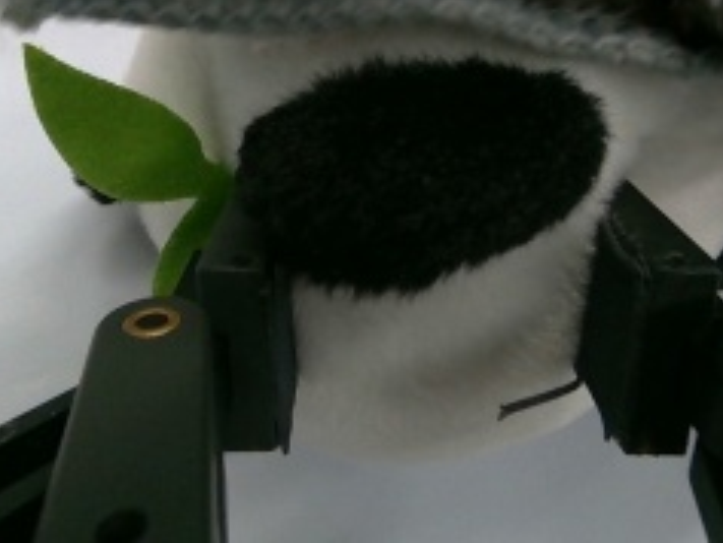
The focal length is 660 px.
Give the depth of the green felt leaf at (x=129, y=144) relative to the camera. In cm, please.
I'd estimate 9.6 cm.
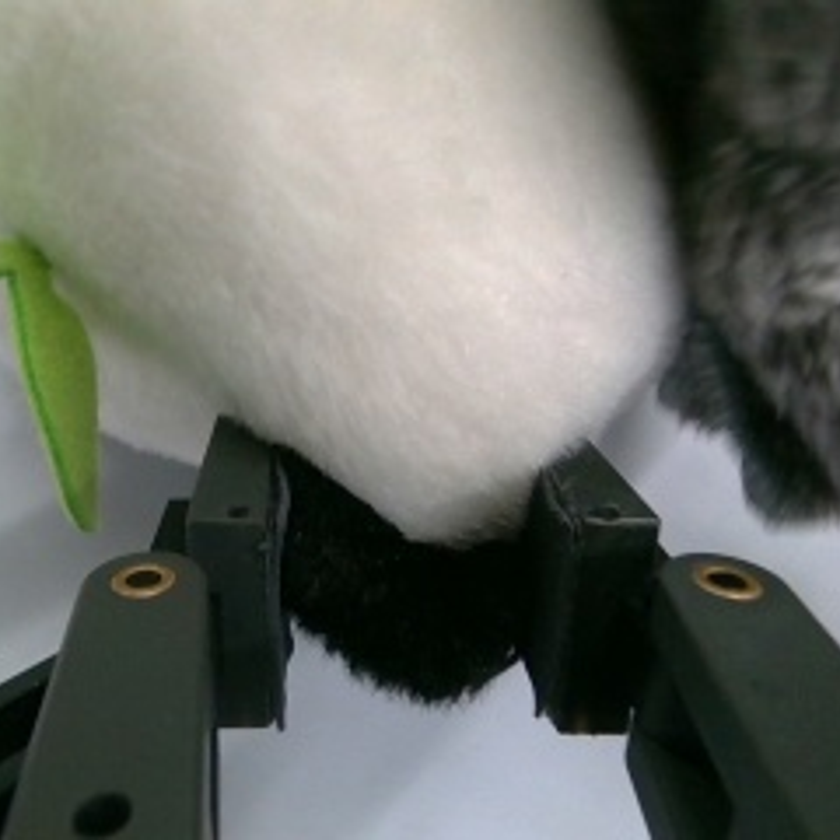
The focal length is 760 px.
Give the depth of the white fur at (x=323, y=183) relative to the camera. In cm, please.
I'd estimate 8.3 cm.
